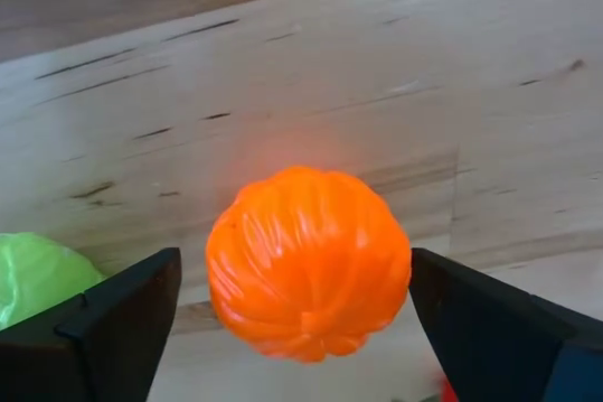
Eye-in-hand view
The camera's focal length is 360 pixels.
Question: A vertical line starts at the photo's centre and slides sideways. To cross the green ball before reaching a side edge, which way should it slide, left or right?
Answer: Left.

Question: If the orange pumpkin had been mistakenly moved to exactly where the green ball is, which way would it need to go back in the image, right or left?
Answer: Right.

